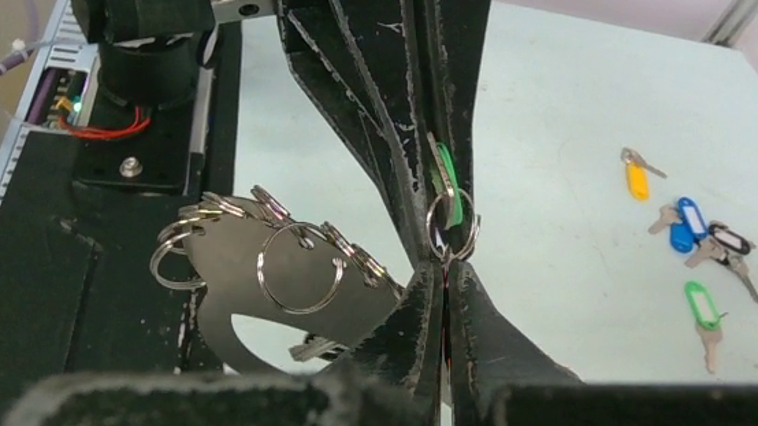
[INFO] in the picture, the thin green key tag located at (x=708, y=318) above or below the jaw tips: Below
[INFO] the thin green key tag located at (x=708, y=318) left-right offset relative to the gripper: Right: 23 cm
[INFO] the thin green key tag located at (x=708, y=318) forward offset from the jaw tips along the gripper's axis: 17 cm
